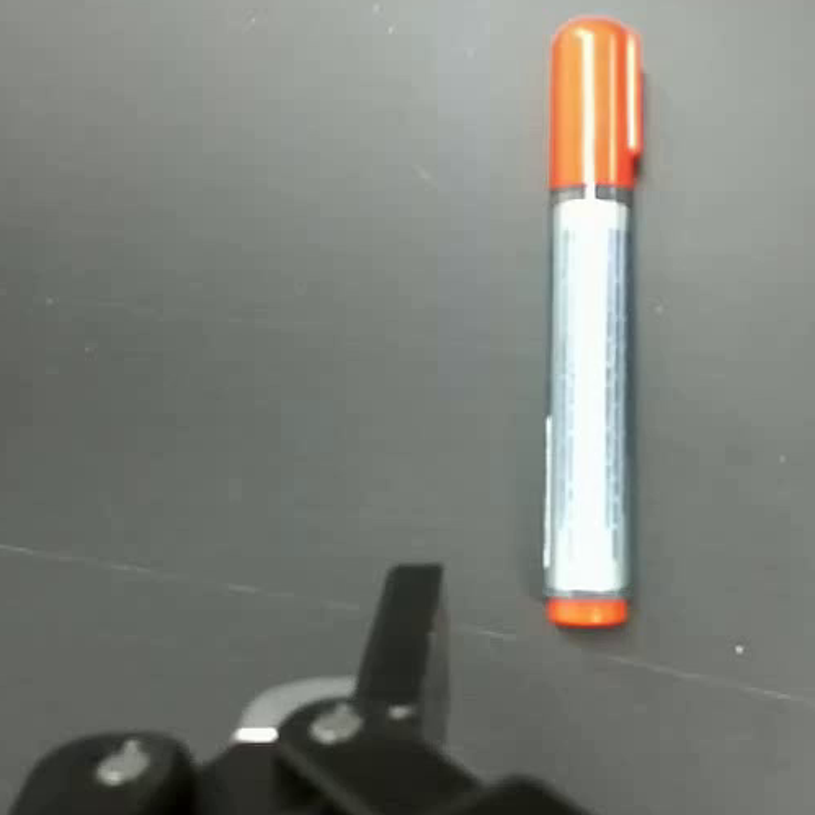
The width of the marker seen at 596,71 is 17 mm.
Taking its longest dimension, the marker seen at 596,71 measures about 132 mm.
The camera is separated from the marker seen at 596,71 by 256 mm.
